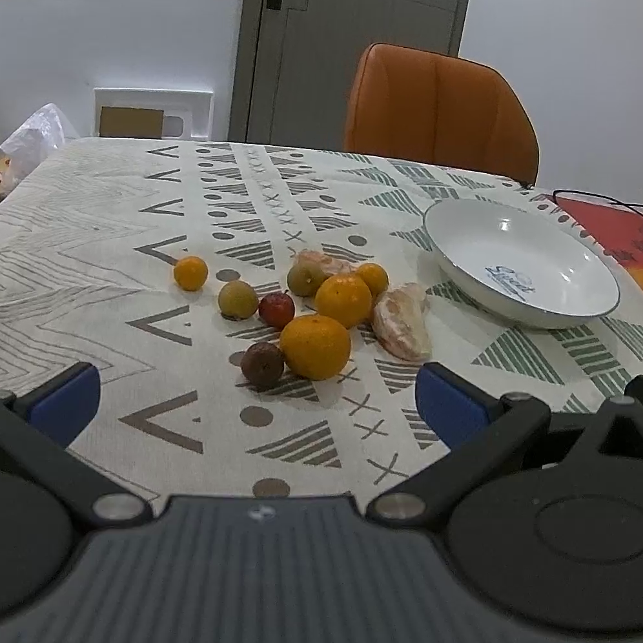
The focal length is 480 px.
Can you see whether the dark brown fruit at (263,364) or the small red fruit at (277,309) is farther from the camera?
The small red fruit is more distant.
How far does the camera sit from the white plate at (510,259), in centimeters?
That's 45.0 cm.
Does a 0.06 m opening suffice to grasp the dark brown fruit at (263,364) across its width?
Yes
